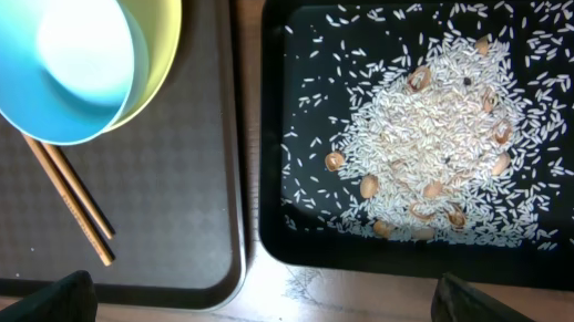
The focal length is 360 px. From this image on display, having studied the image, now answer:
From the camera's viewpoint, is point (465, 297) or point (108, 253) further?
point (108, 253)

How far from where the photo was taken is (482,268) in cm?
25.6

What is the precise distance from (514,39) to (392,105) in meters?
0.083

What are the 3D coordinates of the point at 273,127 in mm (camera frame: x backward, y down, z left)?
(-262, -24, 11)

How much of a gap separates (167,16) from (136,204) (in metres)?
0.153

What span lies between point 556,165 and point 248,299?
250 millimetres

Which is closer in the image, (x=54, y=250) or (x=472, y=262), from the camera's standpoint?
(x=472, y=262)

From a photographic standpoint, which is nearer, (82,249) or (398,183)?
(398,183)

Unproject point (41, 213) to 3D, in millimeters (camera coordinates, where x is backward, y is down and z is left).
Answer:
(-309, 48, 225)

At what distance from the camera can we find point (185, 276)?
306mm

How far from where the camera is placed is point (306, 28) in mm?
255

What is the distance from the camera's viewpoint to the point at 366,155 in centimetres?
26.6

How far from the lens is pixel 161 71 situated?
0.847 feet

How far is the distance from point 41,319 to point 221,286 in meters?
0.247

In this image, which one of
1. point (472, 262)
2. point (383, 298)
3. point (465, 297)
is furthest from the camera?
point (383, 298)

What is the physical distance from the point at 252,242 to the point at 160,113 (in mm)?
128

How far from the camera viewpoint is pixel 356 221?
27.8cm

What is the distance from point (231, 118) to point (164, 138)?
0.201ft

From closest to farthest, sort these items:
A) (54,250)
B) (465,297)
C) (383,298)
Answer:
(465,297) → (383,298) → (54,250)

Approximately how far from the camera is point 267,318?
308mm

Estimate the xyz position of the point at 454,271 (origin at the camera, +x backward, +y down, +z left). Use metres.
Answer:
(-0.251, 0.076, -0.114)

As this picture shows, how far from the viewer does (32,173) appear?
0.302 meters

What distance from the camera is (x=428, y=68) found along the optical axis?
0.250 m
